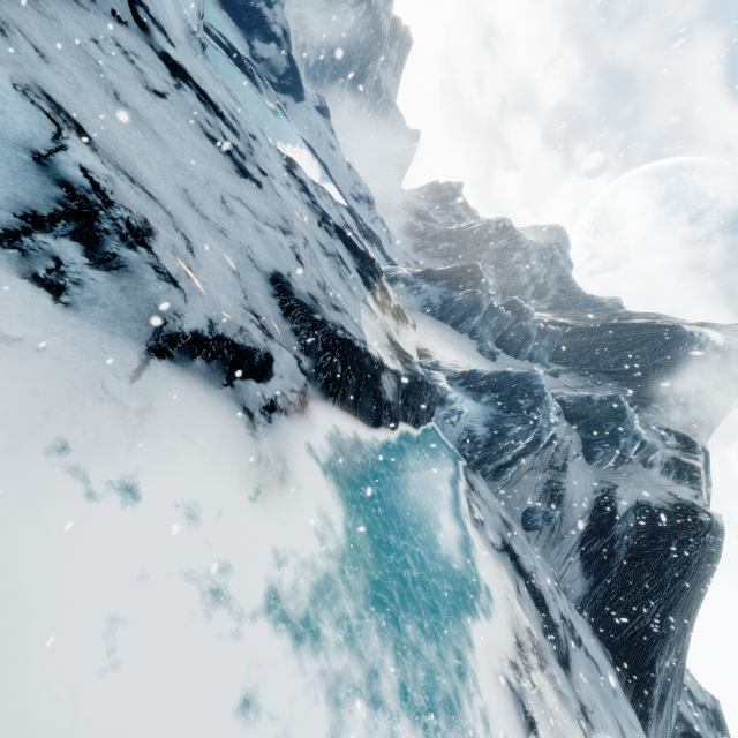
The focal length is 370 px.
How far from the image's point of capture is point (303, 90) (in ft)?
151

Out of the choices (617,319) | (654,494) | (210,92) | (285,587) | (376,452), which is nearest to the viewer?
(285,587)

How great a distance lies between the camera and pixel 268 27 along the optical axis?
137 feet

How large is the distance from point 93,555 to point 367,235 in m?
36.1

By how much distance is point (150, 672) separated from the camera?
11.5ft

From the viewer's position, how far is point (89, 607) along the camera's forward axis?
3.38 m

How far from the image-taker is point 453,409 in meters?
19.7

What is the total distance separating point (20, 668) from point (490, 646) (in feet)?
33.8

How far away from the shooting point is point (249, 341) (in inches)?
282

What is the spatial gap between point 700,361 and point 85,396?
176ft

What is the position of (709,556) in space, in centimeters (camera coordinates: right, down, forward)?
(2249, 1237, 2436)

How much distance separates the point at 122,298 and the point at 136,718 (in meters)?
4.76

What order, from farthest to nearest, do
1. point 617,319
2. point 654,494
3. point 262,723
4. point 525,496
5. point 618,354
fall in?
point 617,319, point 618,354, point 654,494, point 525,496, point 262,723

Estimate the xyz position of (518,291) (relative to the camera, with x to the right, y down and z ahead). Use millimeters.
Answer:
(30048, -15662, 74250)

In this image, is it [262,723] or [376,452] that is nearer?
[262,723]

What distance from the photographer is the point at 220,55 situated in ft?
85.6

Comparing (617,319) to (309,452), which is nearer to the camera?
(309,452)

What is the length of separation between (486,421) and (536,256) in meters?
70.0

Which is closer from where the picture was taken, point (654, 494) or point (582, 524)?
point (582, 524)

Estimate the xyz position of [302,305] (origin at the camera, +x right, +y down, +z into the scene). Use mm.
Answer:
(-1833, -1770, 10203)

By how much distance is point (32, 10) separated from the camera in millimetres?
7359

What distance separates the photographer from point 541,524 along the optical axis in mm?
21281

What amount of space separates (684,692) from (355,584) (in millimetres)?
59011
